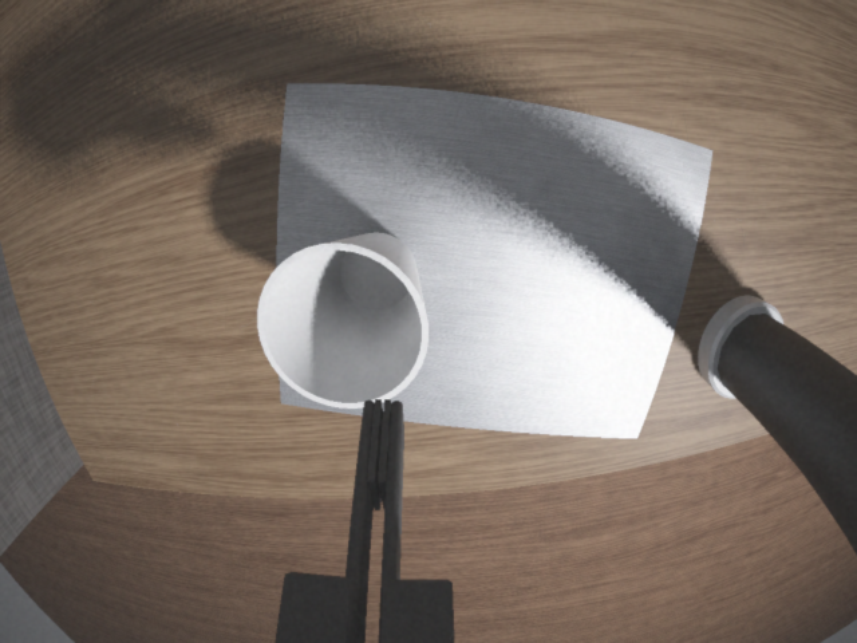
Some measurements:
- left or right from the gripper to the cup located at (346, 320): Left
- sideways alignment to the spot at (553, 193): 99 mm to the right
- the spot at (303, 43) forward distance from tips along the gripper's axis: 233 mm
- TCP to the cup located at (346, 320) along tool axis: 138 mm
- claw tip to the spot at (284, 85) distance: 248 mm
- the spot at (303, 43) lateral position vs fingertips: 72 mm to the left
- fingers to the spot at (553, 193) forward along the tool axis: 190 mm
